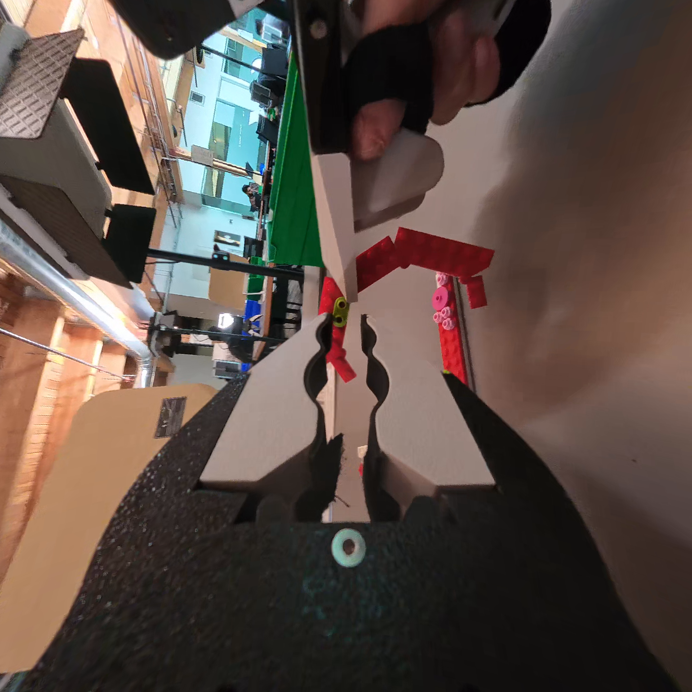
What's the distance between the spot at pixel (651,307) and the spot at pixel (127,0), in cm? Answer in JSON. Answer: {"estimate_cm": 24.2}
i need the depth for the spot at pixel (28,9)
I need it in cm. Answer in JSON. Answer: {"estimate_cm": 311.5}
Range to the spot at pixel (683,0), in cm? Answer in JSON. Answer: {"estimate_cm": 10.2}
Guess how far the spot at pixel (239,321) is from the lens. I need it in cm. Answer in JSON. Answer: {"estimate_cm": 340.2}
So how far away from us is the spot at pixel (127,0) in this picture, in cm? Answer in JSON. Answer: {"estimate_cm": 12.4}
